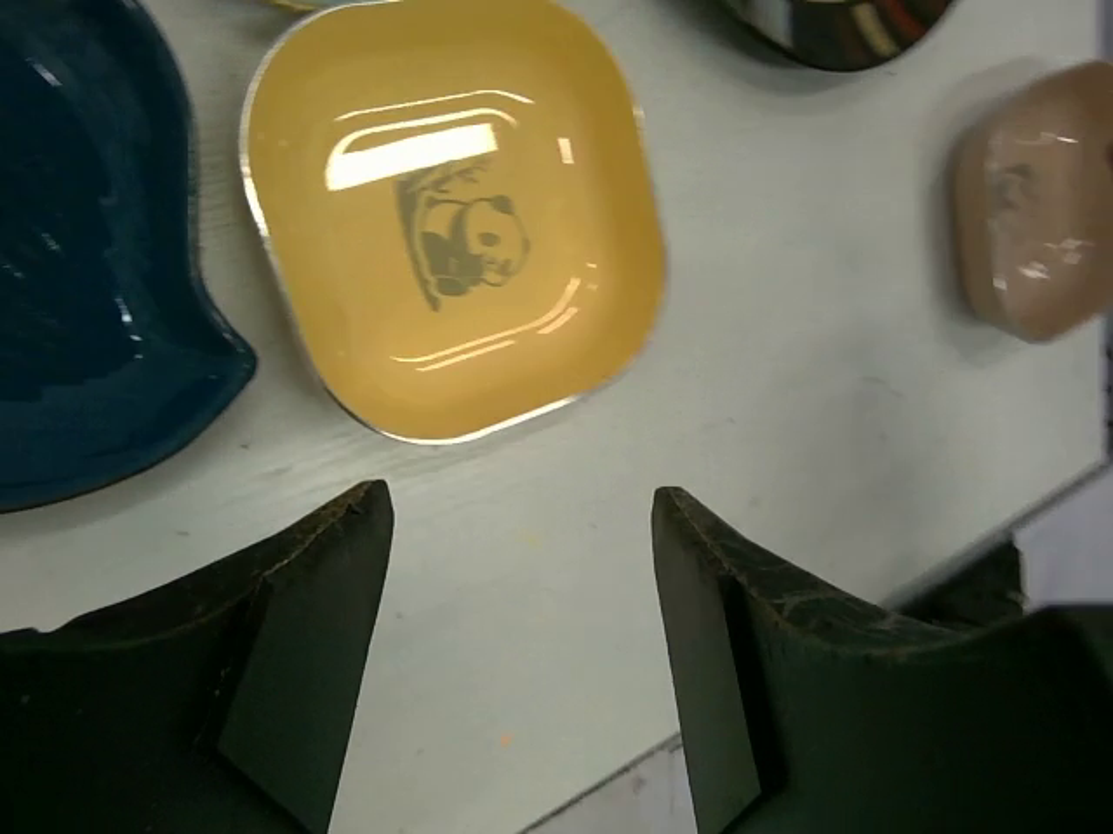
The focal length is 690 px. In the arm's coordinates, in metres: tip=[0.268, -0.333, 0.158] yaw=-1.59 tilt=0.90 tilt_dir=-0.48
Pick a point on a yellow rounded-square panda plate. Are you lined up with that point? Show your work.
Yellow rounded-square panda plate: pixel (449, 191)
Going straight down, the gripper lands at: (364, 433)
Gap right in the picture ≈ 0.033 m
Gap up in the picture ≈ 0.093 m
Picture right, in the arm's axes = (cos(yaw), sin(yaw)) = (cos(-1.59), sin(-1.59)) = (-0.019, -1.000)
Picture up, in the arm's axes = (-sin(yaw), cos(yaw)) = (1.000, -0.019)
Move = gap right × picture right + gap up × picture up = 0.033 × (-0.019, -1.000) + 0.093 × (1.000, -0.019) = (0.092, -0.035) m
New position = tip + move = (0.268, -0.333) + (0.092, -0.035) = (0.360, -0.368) m
Distance to move = √(0.092² + (-0.035)²) = 0.098 m
Lined up (within 0.02 m)? 0.098 ≥ 0.02, so no
